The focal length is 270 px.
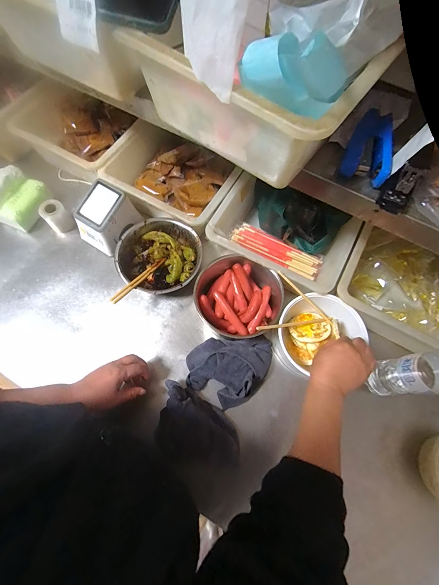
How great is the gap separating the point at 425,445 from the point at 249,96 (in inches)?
25.83

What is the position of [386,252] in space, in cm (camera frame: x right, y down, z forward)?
(40.1, -9.6, 64.6)

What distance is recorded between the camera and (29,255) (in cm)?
64.4

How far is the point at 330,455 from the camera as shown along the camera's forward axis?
1.155ft

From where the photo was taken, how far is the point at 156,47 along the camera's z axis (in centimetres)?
28.7

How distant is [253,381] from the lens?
52.4 centimetres

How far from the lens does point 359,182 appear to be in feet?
1.203

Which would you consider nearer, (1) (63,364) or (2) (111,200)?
(1) (63,364)

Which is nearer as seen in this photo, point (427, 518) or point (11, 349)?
point (427, 518)

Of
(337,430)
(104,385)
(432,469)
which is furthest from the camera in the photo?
(432,469)

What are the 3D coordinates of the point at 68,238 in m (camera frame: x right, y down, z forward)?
(-0.376, -0.134, 0.670)

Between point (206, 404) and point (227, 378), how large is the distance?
7.2cm

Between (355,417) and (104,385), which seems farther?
(355,417)

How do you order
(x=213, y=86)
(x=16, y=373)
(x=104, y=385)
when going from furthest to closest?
(x=16, y=373) → (x=104, y=385) → (x=213, y=86)

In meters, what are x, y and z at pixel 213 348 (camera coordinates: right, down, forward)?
(-0.012, 0.114, 0.549)

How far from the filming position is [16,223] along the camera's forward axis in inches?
24.74

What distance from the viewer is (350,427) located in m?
0.599

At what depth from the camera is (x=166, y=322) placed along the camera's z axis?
0.590 meters

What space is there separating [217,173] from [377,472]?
0.746m

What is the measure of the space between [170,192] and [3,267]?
1.405 ft

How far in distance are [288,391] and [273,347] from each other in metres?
0.091

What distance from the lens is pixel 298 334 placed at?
0.536 meters

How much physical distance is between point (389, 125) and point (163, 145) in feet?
1.754
